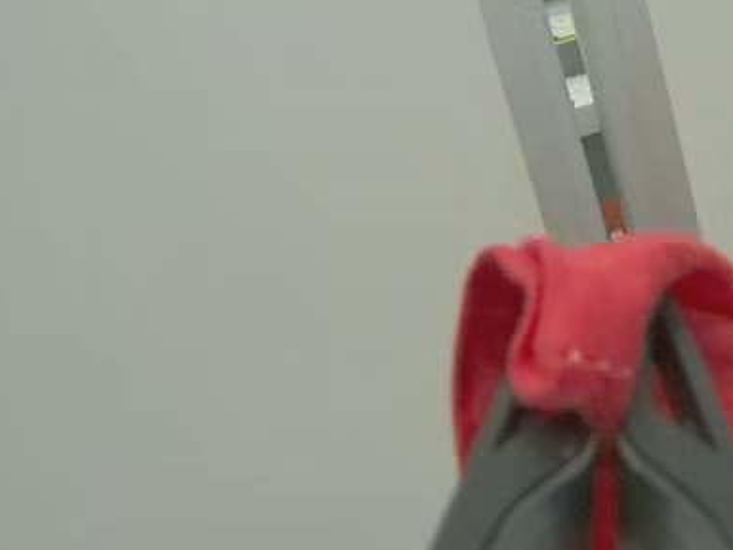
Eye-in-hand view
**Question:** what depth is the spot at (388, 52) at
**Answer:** 44.5 cm

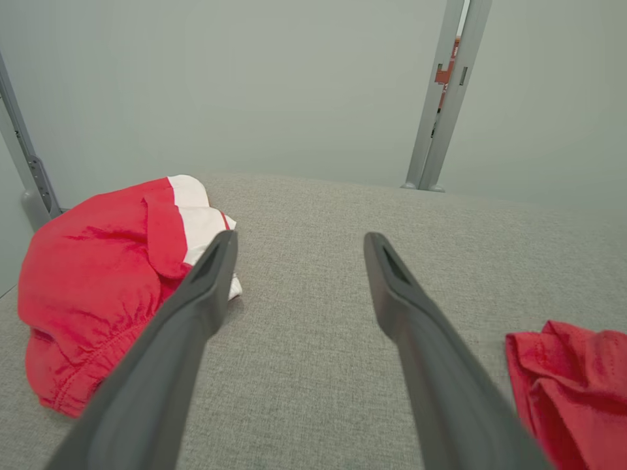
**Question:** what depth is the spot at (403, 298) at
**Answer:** 8.1 cm

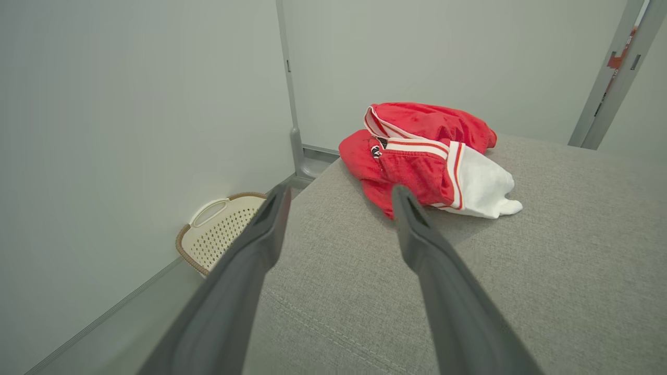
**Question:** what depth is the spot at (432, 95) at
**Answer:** 80.2 cm

